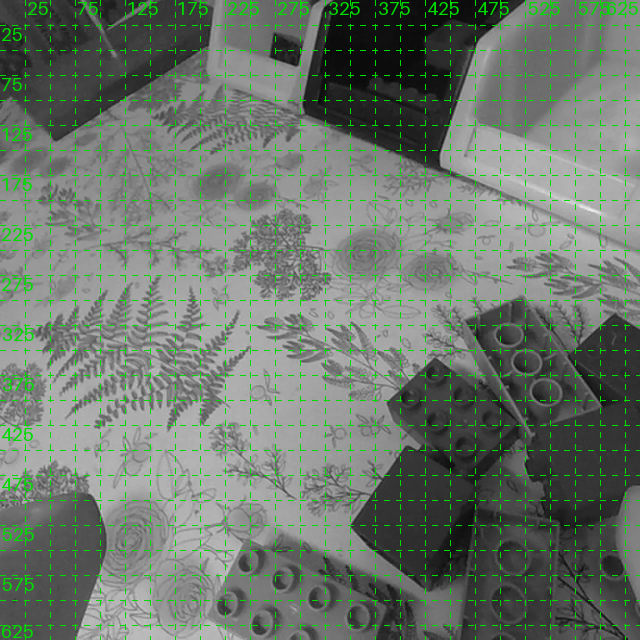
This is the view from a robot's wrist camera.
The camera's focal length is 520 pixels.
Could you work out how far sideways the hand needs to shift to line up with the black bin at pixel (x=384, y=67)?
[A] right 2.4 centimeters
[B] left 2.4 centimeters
A
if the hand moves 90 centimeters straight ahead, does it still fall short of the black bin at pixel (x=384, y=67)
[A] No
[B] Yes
A
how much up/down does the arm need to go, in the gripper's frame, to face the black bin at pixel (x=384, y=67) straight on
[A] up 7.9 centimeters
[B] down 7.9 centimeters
A
